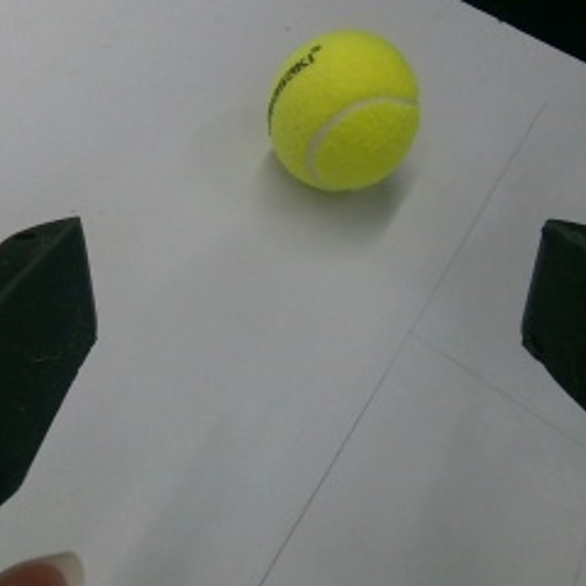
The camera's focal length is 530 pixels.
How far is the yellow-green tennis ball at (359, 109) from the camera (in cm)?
21.7
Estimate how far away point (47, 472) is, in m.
0.18
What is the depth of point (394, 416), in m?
0.20
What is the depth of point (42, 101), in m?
0.26
